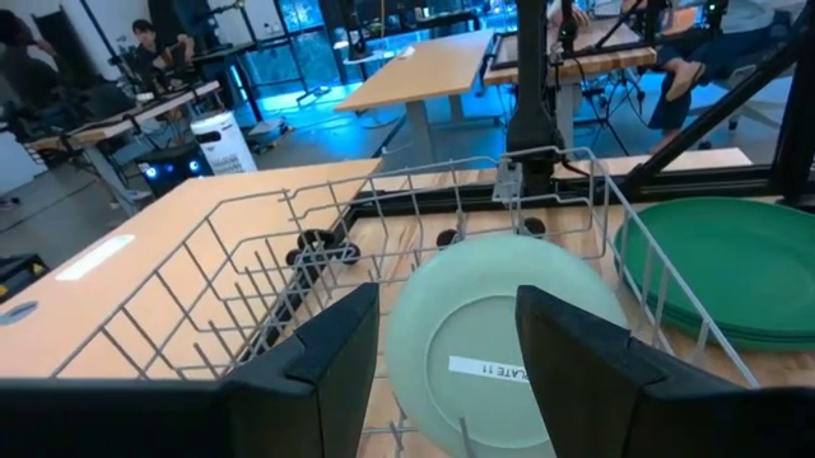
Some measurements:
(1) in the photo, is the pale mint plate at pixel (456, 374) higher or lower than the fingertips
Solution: lower
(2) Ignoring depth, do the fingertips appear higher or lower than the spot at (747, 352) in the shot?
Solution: higher
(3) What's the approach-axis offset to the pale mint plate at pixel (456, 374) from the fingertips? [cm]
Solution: 16.0 centimeters
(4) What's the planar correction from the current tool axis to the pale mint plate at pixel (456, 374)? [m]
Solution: right: 0.023 meters; down: 0.152 meters
